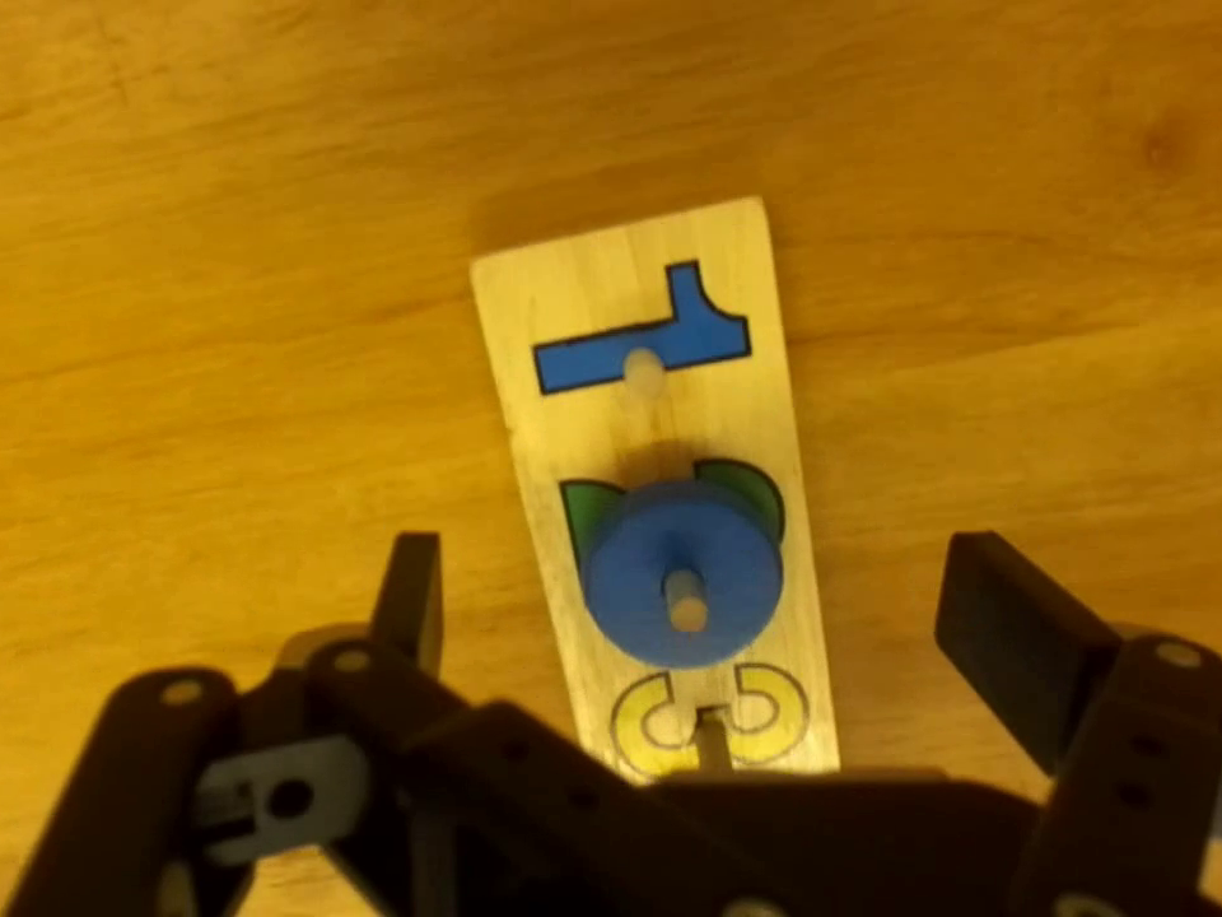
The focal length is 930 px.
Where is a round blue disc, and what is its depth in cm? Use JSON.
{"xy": [623, 578], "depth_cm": 18.2}
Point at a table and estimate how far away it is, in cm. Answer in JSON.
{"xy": [97, 319], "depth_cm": 18.8}
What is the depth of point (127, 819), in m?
0.09
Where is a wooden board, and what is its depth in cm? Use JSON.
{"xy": [592, 273], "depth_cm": 17.4}
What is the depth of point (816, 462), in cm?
18.9
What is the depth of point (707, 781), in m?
0.10
